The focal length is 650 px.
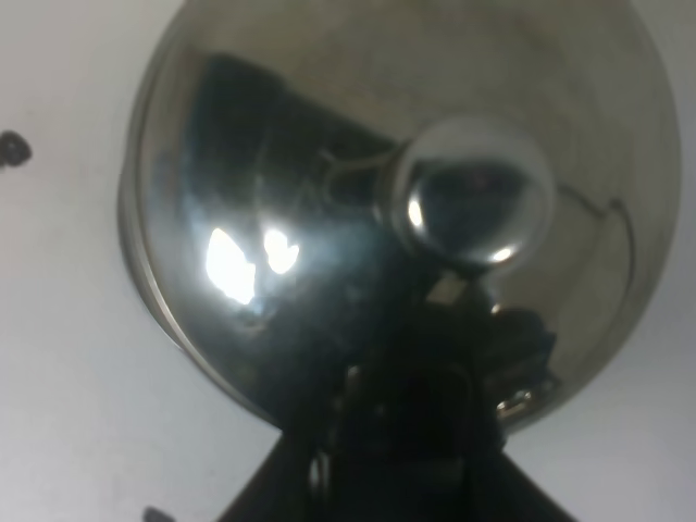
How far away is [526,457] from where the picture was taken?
0.599 feet

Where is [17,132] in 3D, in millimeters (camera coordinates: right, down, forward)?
(-86, -35, 173)

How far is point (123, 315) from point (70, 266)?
0.019m

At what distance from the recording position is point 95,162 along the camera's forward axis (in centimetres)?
17.4

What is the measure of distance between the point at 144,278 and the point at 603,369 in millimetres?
128

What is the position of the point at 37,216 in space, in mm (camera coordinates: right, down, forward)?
(-81, -13, 173)

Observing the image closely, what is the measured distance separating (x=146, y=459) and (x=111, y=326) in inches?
1.42

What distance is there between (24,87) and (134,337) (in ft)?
0.234

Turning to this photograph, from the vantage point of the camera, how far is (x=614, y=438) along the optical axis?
0.607 ft

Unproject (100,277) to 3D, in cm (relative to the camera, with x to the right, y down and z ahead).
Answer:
(-6.5, 0.3, 17.4)

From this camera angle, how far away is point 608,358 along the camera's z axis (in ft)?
0.606

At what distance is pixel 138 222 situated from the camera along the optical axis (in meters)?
0.171

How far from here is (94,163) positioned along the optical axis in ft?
0.571

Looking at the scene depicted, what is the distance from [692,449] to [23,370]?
183 millimetres

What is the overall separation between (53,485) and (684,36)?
0.212 meters

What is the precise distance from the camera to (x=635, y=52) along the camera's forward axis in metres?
0.185

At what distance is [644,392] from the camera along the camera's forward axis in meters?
0.186

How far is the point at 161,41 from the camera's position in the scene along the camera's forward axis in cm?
17.4
